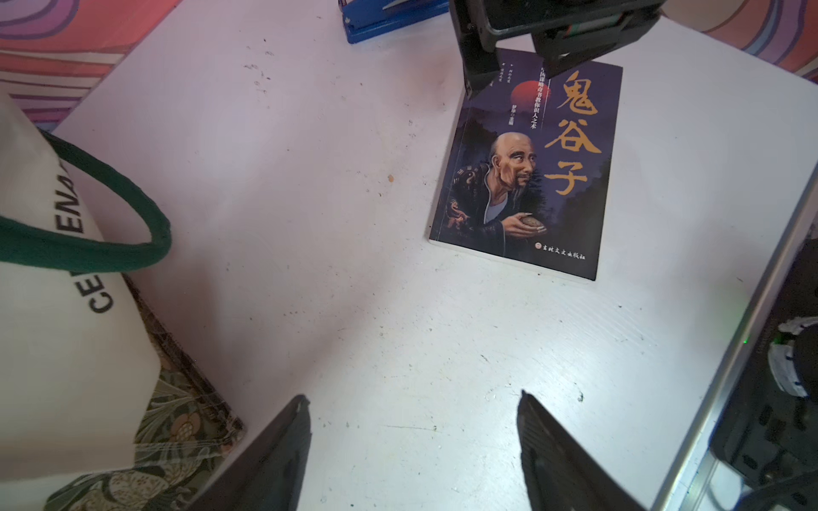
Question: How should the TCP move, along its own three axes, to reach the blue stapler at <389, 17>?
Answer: 0.023 metres left, 0.164 metres up, 0.343 metres forward.

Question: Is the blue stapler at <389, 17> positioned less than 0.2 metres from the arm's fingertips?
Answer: Nope.

